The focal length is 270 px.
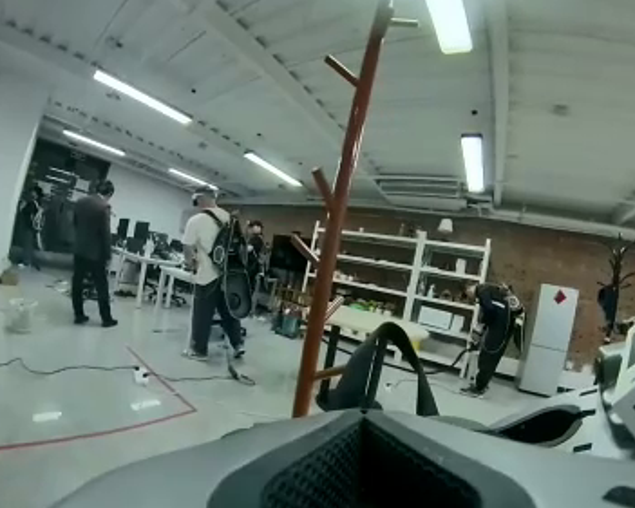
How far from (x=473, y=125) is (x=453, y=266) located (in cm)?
210.7

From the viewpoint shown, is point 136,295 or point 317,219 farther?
point 317,219

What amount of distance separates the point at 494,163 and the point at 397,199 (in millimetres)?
1739

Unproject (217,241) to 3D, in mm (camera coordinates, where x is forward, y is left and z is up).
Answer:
(2421, 894, 121)

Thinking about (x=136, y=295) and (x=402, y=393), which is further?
(x=136, y=295)

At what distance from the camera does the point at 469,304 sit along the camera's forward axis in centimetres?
334.6

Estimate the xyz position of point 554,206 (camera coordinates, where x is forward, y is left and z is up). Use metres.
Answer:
(3.237, -3.563, 0.811)

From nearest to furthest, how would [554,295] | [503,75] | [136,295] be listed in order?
1. [503,75]
2. [554,295]
3. [136,295]

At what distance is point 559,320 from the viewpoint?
2.58 m

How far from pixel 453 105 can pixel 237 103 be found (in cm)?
242.3

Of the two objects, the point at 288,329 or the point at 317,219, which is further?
the point at 317,219

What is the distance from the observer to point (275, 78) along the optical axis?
2327 millimetres

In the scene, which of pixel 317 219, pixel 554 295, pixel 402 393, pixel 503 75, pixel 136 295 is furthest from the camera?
pixel 317 219

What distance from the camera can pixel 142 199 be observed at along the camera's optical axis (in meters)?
5.08

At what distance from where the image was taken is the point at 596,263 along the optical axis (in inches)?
110.24

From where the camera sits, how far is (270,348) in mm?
3142

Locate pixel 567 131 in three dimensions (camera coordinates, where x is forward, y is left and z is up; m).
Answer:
(1.844, -2.283, 1.239)

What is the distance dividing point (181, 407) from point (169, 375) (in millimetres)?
482

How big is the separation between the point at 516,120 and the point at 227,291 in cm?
313.4

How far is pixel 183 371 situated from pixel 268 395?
730mm

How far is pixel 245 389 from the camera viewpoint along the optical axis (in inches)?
76.40

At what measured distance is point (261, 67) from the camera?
2.18 metres

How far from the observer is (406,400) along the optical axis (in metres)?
2.20
